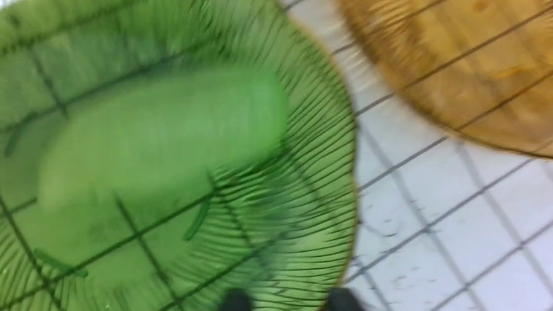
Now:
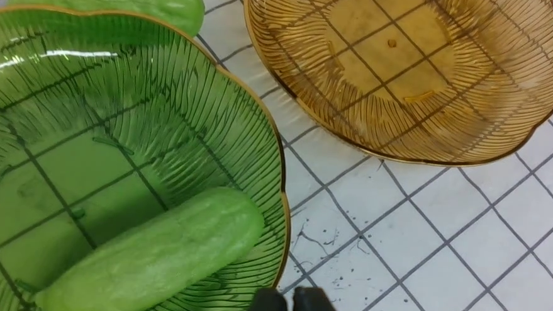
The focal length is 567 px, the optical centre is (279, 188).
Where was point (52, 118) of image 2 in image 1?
[86, 59]
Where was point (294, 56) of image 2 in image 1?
[369, 10]
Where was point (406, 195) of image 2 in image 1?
[481, 187]
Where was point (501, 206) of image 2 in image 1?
out of view
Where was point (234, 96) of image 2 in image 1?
[300, 51]
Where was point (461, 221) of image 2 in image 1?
[539, 222]
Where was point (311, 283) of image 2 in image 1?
[367, 280]
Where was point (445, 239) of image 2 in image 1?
[520, 242]
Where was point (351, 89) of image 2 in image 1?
[430, 55]
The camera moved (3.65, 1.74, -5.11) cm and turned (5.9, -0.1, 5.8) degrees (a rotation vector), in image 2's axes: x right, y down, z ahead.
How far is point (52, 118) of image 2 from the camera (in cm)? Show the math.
Match in image 1: (86, 59)
Lens distortion: small
Without the rotation = (86, 59) rotated by (-5.9, 0.1, -5.8) degrees = (81, 139)
Parallax in x = 81 - 52 = 29 px
Pixels from centre = 81 - 279 = -198 px
Depth = (focal length · move right - pixels from centre · move ahead) / parallax = (567 · 3.65 - (-198) · (-5.11)) / 29 = (2069.55 - 1011.78) / 29 = 1057.77 / 29 = 36.5 cm
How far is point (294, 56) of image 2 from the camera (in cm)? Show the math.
Match in image 1: (369, 10)
Lens distortion: small
Without the rotation = (369, 10) rotated by (-5.9, 0.1, -5.8) degrees = (353, 64)
Parallax in x = 353 - 294 = 59 px
Pixels from centre = 353 - 279 = 74 px
Depth = (focal length · move right - pixels from centre · move ahead) / parallax = (567 · 3.65 - 74 · (-5.11)) / 59 = (2069.55 - (-378.14)) / 59 = 2447.69 / 59 = 41.5 cm
